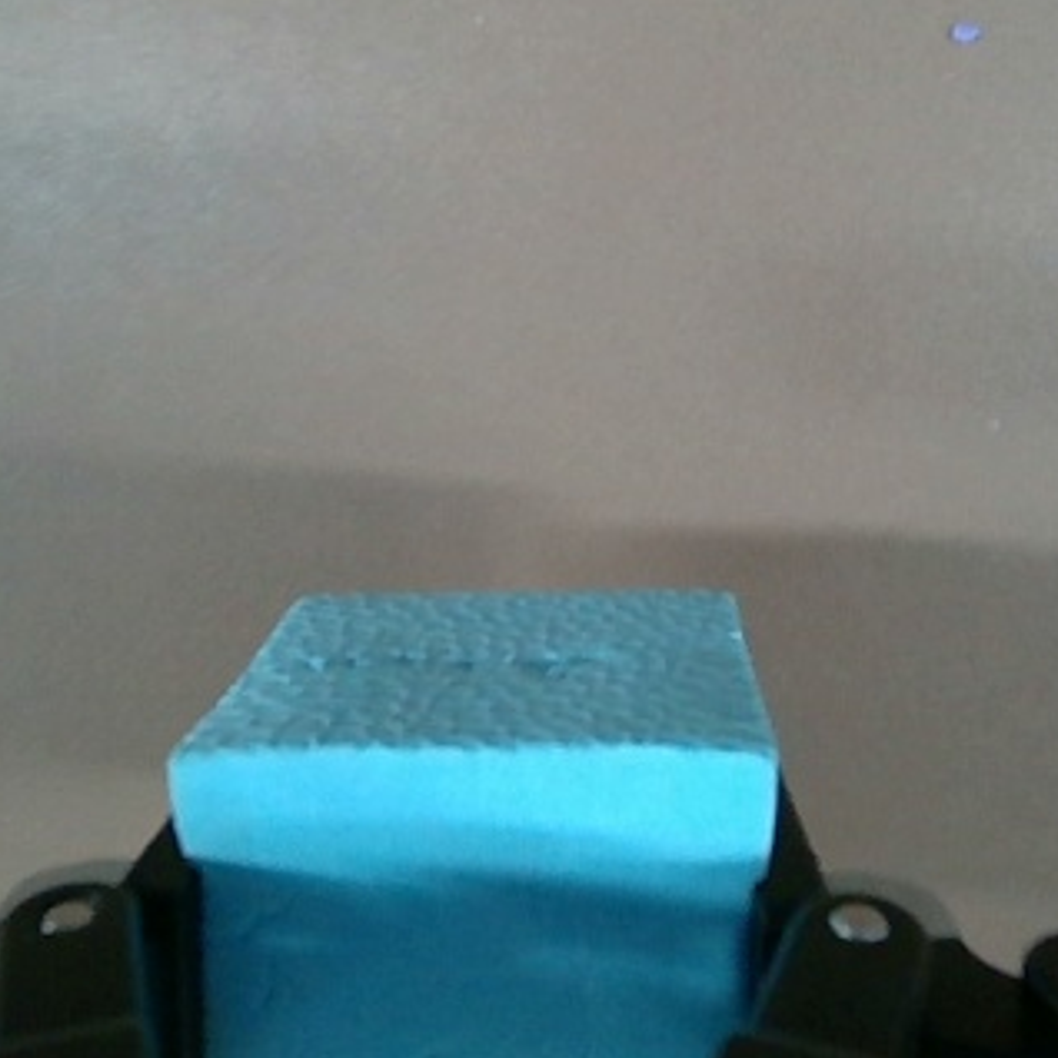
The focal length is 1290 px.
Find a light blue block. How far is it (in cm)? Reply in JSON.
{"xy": [477, 820], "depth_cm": 12.4}
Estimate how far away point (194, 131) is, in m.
0.253
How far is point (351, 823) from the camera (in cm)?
12.5
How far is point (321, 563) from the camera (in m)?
0.260
